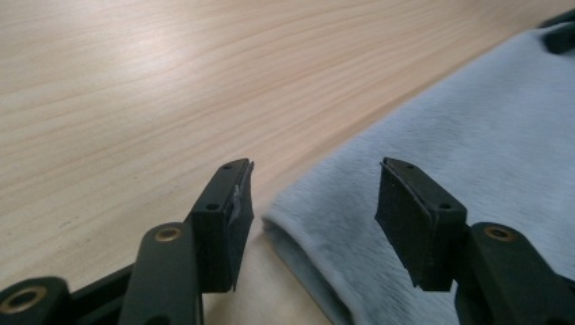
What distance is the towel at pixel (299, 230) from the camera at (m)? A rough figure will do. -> 0.10 metres.
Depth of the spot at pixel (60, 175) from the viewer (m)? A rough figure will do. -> 0.12 metres.
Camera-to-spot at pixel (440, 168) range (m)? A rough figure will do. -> 0.16 metres.
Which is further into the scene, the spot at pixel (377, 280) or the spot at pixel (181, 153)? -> The spot at pixel (181, 153).
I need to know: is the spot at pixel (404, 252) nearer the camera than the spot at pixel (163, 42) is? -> Yes.
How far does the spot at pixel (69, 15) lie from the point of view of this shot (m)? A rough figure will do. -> 0.18 metres.
